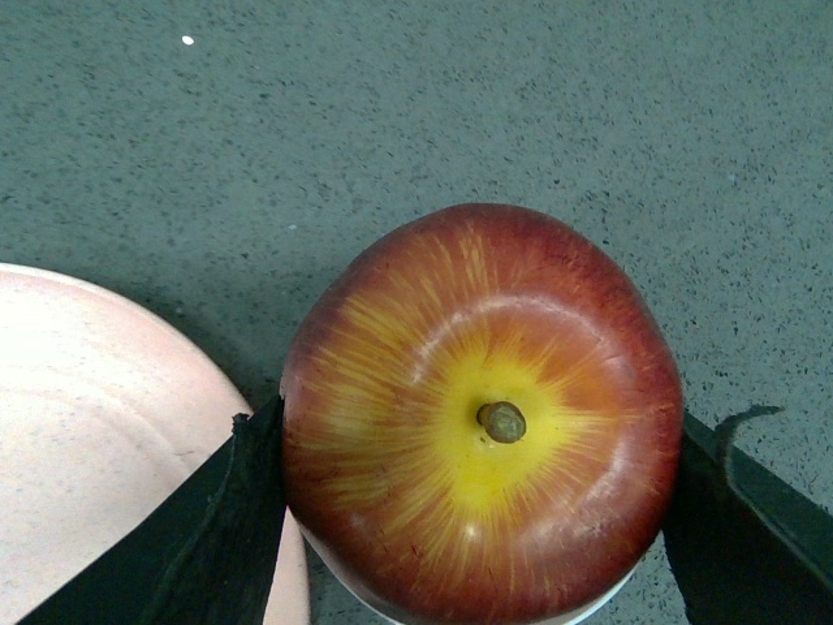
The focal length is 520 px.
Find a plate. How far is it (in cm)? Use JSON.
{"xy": [96, 374], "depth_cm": 17.3}
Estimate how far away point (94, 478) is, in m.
0.17
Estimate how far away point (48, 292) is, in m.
0.17
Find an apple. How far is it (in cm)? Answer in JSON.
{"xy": [482, 391], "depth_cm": 7.9}
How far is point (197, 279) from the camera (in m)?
0.20
